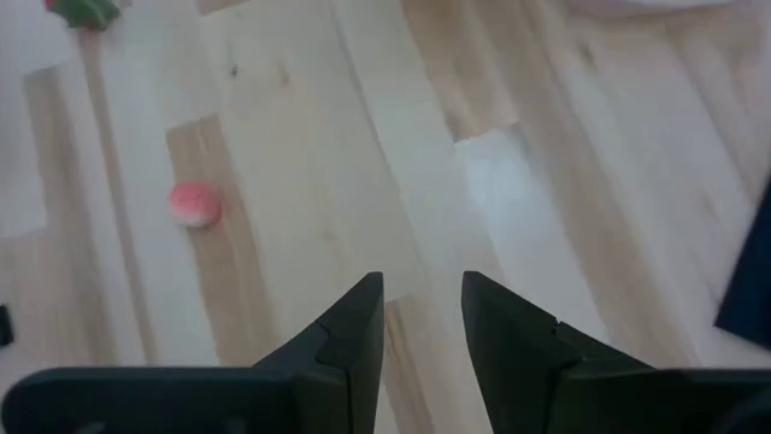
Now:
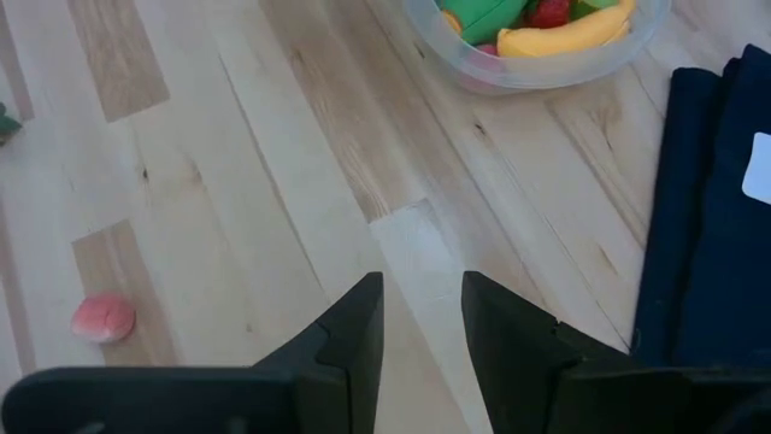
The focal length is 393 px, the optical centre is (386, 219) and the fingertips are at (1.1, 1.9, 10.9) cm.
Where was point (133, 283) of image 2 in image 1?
[219, 175]
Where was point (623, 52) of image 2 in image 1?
out of view
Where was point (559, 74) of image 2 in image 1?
out of view
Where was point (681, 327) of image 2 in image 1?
out of view
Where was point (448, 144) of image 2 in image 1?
[548, 66]
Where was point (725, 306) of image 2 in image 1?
out of view
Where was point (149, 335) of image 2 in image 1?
[232, 228]
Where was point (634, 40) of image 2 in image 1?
out of view
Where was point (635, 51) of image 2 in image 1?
out of view
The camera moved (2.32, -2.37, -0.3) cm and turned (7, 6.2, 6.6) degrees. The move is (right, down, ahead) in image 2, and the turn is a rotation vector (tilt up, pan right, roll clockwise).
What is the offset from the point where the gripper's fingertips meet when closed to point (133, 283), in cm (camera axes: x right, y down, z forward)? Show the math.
In image 1: (219, 175)
Lens distortion: small
Without the rotation = (219, 175) rotated by (-7, -6.2, -6.6) degrees = (165, 245)
Disparity in y = 245 − 283 = -38 px
Pixels from centre = 245 − 219 = 26 px
Depth = (focal length × move down − pixels from centre × move ahead) ÷ disparity = (393 × (-2.37) − 26 × (-0.3)) ÷ (-38) = (-931.41 − (-7.8)) ÷ (-38) = -923.61 ÷ (-38) = 24.3 cm
Right of the camera ≈ -15.8 cm
Down from the camera ≈ 4.0 cm
From the fingertips = (right, down, depth) − fingertips = (-15.8, 4.0, 24.3) − (1.1, 1.9, 10.9) = (-16.9, 2.1, 13.4) cm
Is that point where the fingertips would close? no
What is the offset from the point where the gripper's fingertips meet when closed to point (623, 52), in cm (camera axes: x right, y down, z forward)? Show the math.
In image 1: out of view, so can't triangulate
Depth by eye ≈ 25.3 cm
Right of the camera ≈ 15.4 cm
Down from the camera ≈ -10.9 cm
From the fingertips = (right, down, depth) − fingertips = (15.4, -10.9, 25.3) − (1.1, 1.9, 10.9) = (14.3, -12.8, 14.4) cm
Is that point where the fingertips would close? no
